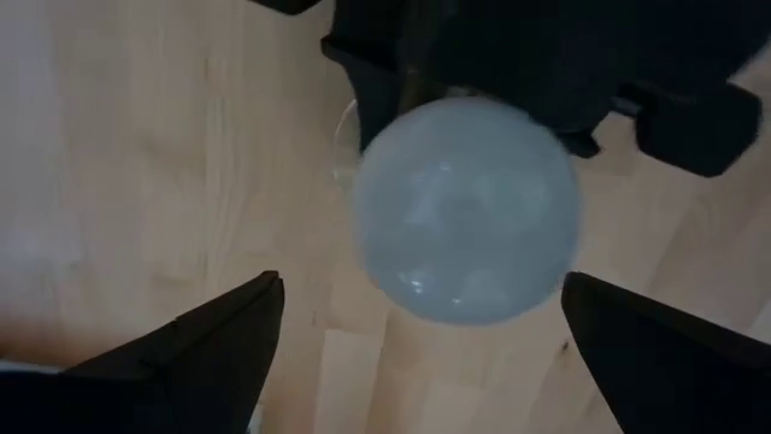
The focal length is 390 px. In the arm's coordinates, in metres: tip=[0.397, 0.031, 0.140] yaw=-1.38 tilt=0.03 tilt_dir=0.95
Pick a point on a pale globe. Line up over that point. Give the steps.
Pale globe: at (464, 211)
Spot straight below the gripper: (424, 288)
Error right in the image ~ 0.009 m
Error up in the image ~ 0.025 m
Image right, in the arm's axes = (cos(yaw), sin(yaw)) = (cos(-1.38), sin(-1.38)) = (0.190, -0.982)
Image up, in the arm's axes = (-sin(yaw), cos(yaw)) = (0.982, 0.190)
Move = error right * image right + error up * image up = 0.009 * (0.190, -0.982) + 0.025 * (0.982, 0.190) = (0.026, -0.004) m
Target = tip + move = (0.397, 0.031) + (0.026, -0.004) = (0.423, 0.027) m
Distance to move = sqrt(0.026**2 + (-0.004)**2) = 0.026 m
Already lined up (within 0.02 m)? 0.026 >= 0.02, so no
